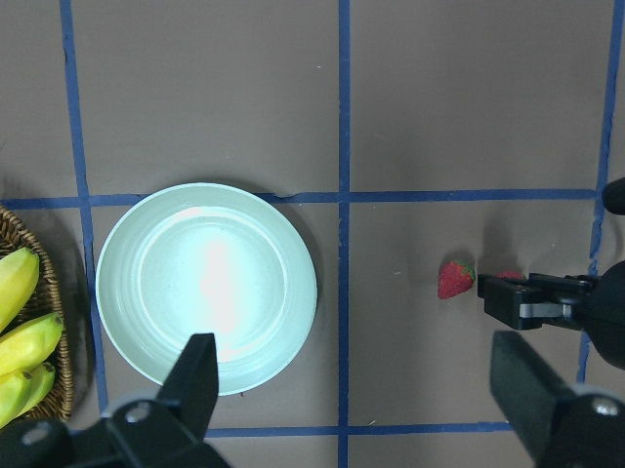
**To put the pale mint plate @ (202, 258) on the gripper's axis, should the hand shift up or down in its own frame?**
down

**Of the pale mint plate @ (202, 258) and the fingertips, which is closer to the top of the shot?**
the pale mint plate @ (202, 258)

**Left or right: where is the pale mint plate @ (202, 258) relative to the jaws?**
left

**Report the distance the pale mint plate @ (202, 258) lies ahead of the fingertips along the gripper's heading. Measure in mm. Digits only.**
260

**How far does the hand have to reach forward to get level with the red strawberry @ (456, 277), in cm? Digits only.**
26

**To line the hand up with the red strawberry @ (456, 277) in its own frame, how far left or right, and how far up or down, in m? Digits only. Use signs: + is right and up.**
0.11, -0.06

